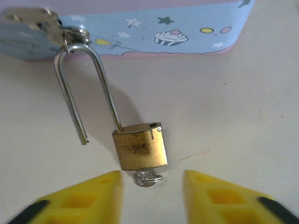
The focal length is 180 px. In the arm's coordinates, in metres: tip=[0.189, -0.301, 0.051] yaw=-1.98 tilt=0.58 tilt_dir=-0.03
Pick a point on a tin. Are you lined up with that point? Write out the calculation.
Tin: at (154, 28)
Where the gripper would land: (161, 169)
Offset right in the image ≈ 0.004 m
Offset up in the image ≈ 0.073 m
Image right, in the arm's axes = (cos(yaw), sin(yaw)) = (cos(-1.98), sin(-1.98)) = (-0.398, -0.917)
Image up, in the arm's axes = (-sin(yaw), cos(yaw)) = (0.917, -0.398)
Move = offset right * image right + offset up * image up = 0.004 * (-0.398, -0.917) + 0.073 * (0.917, -0.398) = (0.065, -0.033) m
Goal = tip + move = (0.189, -0.301) + (0.065, -0.033) = (0.254, -0.334) m
Length of the move = sqrt(0.065^2 + (-0.033)^2) = 0.073 m
Lined up (within 0.02 m)? 0.073 >= 0.02, so no
